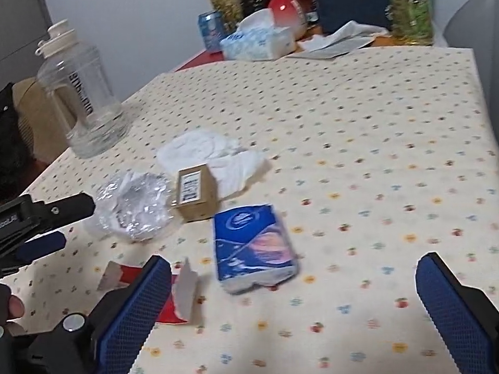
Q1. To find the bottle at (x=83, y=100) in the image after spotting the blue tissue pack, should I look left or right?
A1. Left.

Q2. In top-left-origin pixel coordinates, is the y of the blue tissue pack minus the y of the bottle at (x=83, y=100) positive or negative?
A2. Positive.

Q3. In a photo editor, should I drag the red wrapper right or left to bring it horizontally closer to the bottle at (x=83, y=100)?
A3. Left.

